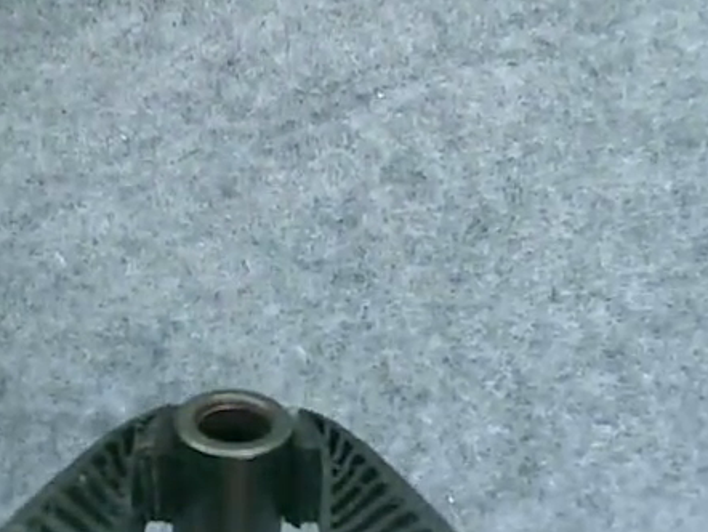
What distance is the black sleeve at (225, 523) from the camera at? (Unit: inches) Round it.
4 inches.
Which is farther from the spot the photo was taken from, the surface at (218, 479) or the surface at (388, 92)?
The surface at (388, 92).
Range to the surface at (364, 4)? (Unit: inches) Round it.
7 inches.
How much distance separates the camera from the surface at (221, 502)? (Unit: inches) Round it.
4 inches.
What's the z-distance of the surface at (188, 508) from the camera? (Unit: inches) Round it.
4 inches.
